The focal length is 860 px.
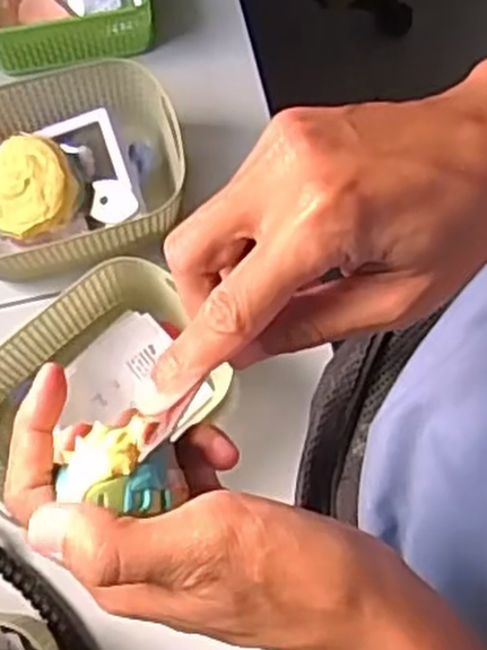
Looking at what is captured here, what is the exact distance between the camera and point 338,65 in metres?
1.513

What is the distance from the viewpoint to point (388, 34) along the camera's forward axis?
151.7cm

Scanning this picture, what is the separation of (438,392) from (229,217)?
187 millimetres

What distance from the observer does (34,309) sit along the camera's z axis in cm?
61.3

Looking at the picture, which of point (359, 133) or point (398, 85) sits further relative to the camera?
point (398, 85)

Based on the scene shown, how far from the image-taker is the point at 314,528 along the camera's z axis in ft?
0.844

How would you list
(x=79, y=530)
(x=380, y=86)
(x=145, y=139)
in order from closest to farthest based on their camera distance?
(x=79, y=530) < (x=145, y=139) < (x=380, y=86)

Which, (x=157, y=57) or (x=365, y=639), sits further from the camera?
(x=157, y=57)

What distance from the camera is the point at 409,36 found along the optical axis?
154.0 cm

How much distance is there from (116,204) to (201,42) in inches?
6.51

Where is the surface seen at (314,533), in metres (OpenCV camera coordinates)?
(0.021, 0.060, 0.256)

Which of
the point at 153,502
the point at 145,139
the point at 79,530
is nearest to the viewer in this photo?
the point at 79,530

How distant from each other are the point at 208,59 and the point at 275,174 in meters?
0.422

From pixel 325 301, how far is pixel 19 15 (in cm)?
45.7

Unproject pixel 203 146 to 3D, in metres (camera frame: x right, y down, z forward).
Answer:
(-0.030, -0.134, 0.639)

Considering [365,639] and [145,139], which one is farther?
[145,139]

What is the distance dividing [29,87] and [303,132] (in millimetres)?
360

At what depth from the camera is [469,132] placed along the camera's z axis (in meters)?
0.286

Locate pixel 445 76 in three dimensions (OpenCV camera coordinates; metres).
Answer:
(0.384, -0.473, 1.632)

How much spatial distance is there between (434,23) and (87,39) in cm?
107.2

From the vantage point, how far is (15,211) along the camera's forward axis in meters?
0.560

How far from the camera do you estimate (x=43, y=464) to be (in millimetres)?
284

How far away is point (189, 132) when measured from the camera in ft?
2.108
